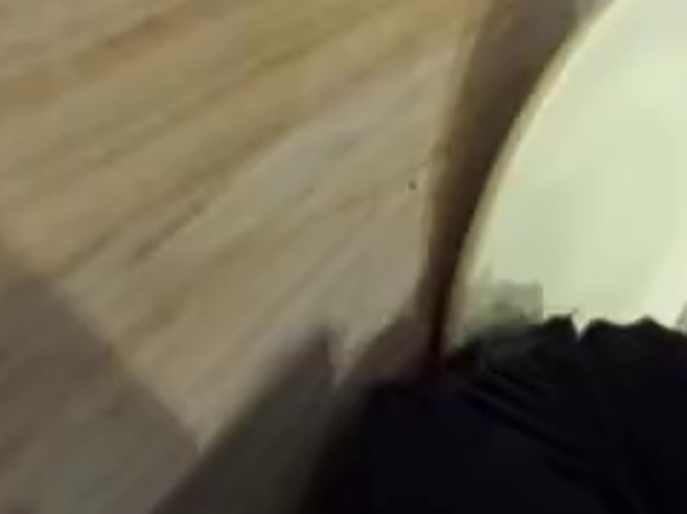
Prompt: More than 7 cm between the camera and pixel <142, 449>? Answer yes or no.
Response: yes

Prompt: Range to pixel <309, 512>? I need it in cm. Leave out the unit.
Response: 15.3

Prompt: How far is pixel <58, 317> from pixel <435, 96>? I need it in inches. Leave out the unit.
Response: 3.5

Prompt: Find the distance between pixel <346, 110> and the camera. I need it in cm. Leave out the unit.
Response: 13.6

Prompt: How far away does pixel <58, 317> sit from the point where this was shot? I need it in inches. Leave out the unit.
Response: 3.6

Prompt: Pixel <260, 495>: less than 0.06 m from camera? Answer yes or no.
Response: no

